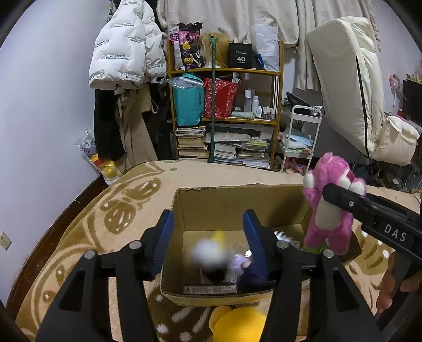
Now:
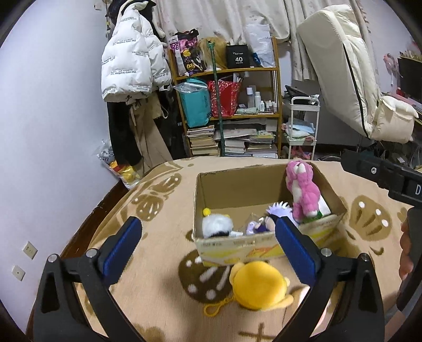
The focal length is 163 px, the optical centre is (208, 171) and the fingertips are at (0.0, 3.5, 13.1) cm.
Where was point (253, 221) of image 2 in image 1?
[239, 254]
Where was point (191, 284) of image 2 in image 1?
[161, 323]
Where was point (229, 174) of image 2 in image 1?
[218, 193]
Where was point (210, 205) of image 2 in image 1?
[192, 227]
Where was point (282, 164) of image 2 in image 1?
[285, 185]
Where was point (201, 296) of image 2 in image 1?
[174, 338]
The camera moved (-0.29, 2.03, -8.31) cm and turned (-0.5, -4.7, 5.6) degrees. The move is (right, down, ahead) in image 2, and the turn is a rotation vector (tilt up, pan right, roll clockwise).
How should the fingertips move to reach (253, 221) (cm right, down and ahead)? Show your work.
In image 1: (239, 254)
Lens distortion: too large to triangulate
Estimated depth ≈ 31.4 cm
Right of the camera ≈ 9.2 cm
Down from the camera ≈ 10.3 cm
From the fingertips = (right, down, depth) - fingertips = (9.2, 10.3, 31.4) - (0.0, 3.5, 13.1) = (9.2, 6.8, 18.3) cm
Between the fingers? no
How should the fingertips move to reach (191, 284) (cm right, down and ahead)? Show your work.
In image 1: (161, 323)
Lens distortion: too large to triangulate
Estimated depth ≈ 23.6 cm
Right of the camera ≈ -3.0 cm
Down from the camera ≈ 19.9 cm
From the fingertips = (right, down, depth) - fingertips = (-3.0, 19.9, 23.6) - (0.0, 3.5, 13.1) = (-3.0, 16.4, 10.5) cm
Between the fingers? no
